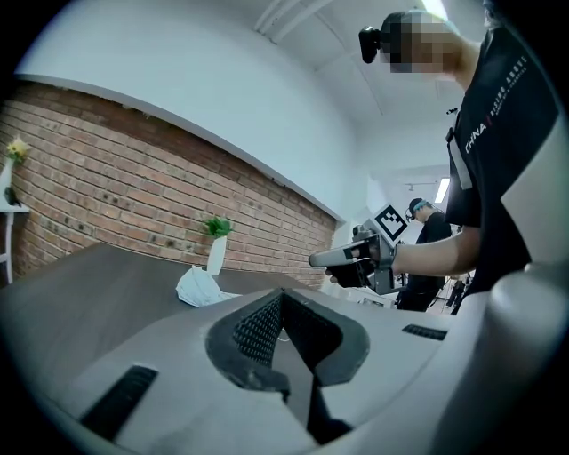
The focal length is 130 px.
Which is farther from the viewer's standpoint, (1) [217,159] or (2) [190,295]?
(1) [217,159]

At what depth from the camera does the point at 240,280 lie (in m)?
0.67

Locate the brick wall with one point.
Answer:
(107,169)

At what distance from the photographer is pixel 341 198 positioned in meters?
1.44

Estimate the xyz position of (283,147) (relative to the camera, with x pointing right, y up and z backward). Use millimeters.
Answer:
(-7, 546, -859)

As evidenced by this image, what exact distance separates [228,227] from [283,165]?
544 millimetres

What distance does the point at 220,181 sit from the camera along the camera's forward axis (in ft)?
2.41

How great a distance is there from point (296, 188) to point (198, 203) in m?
0.69

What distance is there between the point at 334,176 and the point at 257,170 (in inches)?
33.36

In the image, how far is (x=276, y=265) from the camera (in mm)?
1044

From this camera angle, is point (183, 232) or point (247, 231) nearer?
point (183, 232)

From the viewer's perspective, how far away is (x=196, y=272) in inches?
14.03

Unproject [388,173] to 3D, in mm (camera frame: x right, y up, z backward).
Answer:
(1383, 680, -1445)

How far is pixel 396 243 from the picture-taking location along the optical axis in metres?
0.19

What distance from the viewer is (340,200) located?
4.641 feet

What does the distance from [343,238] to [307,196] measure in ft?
2.52

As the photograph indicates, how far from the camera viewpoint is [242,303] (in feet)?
0.27

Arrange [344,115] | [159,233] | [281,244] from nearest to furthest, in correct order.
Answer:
[159,233], [281,244], [344,115]
